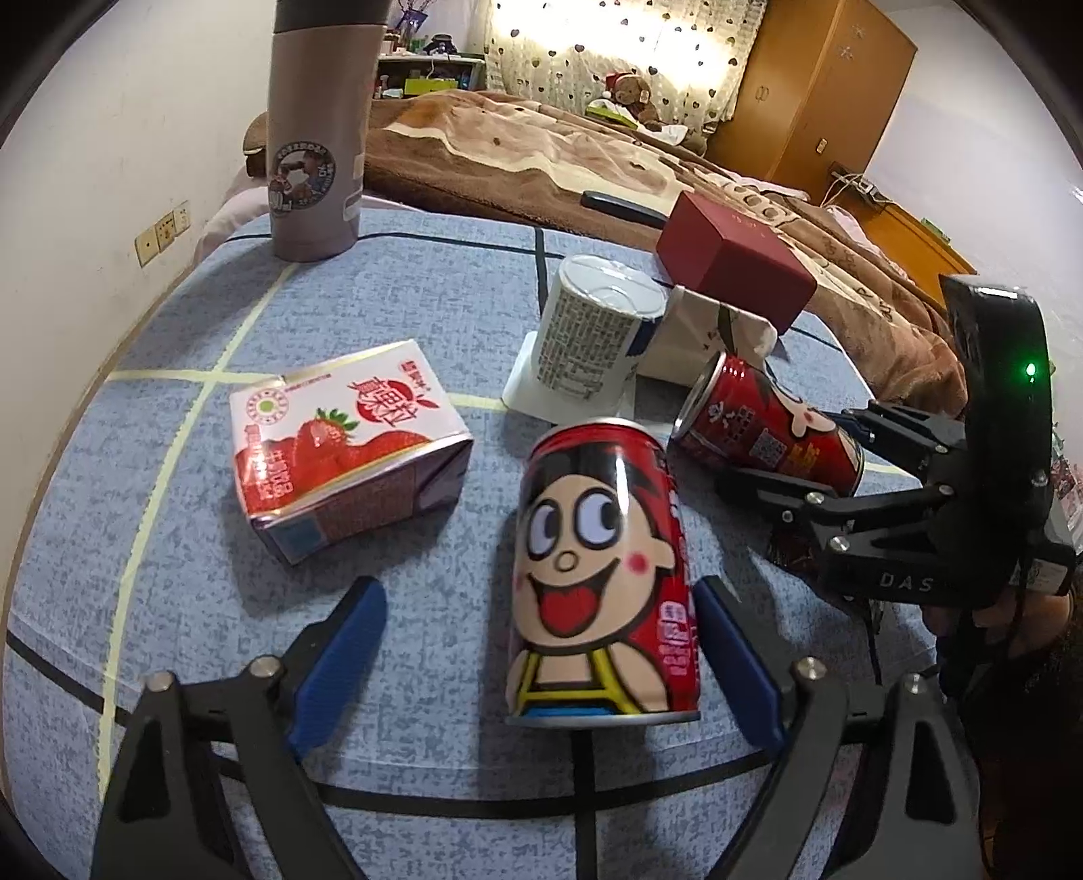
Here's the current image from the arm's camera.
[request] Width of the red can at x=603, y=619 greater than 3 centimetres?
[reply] yes
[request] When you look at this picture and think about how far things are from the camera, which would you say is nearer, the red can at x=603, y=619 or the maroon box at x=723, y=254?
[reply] the red can
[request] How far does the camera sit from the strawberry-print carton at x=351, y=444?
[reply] around 11.0 centimetres
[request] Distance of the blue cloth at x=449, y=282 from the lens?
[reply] around 22.5 centimetres
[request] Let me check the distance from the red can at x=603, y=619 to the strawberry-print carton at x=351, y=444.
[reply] around 8.1 centimetres
